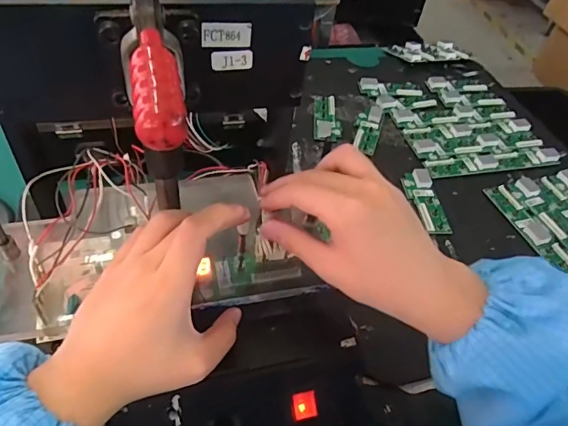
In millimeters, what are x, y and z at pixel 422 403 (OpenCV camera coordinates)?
(118, 162, 389)

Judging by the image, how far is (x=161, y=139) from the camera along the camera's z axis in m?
0.177

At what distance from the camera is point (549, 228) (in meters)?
0.542

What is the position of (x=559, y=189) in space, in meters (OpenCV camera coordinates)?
(0.360, -0.031, 0.599)

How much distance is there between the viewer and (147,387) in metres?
0.261

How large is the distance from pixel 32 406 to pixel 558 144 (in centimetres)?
73.6

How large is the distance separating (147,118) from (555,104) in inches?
46.14

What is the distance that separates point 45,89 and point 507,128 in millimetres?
622

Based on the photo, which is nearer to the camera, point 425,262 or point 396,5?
point 425,262

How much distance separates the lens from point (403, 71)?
77.8 cm

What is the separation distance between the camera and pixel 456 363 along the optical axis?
27.5cm

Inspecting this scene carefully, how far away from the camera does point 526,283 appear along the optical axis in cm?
28.5

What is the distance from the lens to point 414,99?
70.9cm

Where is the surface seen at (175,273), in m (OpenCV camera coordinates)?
(-0.063, 0.035, 0.266)

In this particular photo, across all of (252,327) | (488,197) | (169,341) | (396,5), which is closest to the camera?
(169,341)

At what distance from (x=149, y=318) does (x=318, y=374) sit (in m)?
0.173

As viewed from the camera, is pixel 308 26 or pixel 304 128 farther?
pixel 304 128

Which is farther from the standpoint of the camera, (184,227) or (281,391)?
(281,391)

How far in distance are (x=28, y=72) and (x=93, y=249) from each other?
151 mm

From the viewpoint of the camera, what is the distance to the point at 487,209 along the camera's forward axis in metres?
0.568

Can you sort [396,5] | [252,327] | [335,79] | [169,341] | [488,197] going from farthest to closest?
[396,5] → [335,79] → [488,197] → [252,327] → [169,341]

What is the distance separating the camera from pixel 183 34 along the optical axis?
0.263 meters

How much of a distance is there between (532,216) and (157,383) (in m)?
0.486
